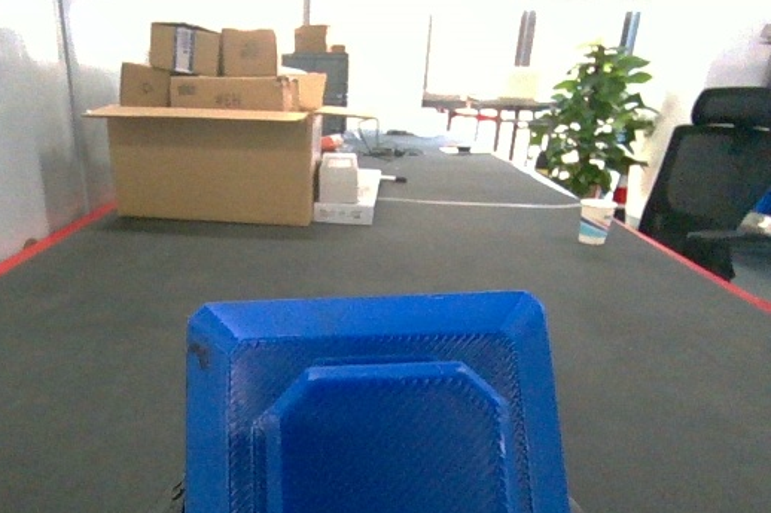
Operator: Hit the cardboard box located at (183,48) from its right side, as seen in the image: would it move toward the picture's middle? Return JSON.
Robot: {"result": "no"}
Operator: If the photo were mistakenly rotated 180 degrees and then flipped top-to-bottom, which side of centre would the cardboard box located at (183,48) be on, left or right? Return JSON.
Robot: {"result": "right"}
